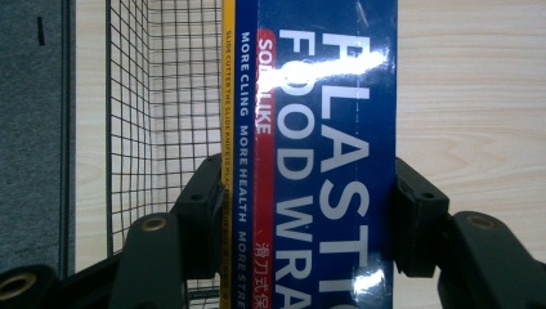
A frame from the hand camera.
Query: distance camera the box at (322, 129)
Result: 7.7 centimetres
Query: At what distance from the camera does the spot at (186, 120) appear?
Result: 25.8 centimetres
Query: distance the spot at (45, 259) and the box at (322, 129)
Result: 110.4 centimetres
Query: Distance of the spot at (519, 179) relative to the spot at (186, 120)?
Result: 33.1 centimetres
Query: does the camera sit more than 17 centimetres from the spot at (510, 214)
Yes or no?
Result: Yes
